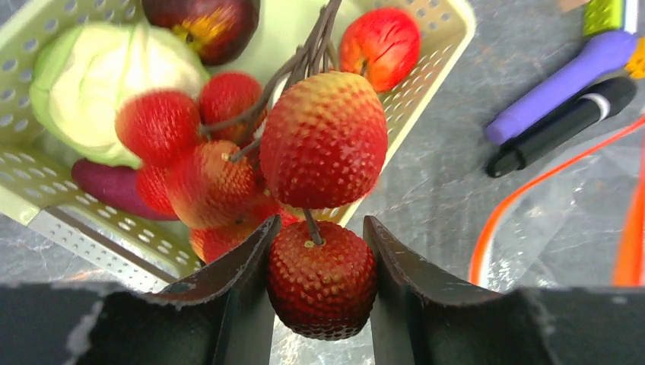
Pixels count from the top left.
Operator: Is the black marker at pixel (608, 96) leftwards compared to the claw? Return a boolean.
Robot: False
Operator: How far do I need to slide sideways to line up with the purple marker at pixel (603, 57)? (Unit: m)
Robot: 0.329 m to the right.
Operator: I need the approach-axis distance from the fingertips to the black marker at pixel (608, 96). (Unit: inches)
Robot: Around 9.6 in.
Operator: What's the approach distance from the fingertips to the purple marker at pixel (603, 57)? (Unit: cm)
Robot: Around 27.6 cm.
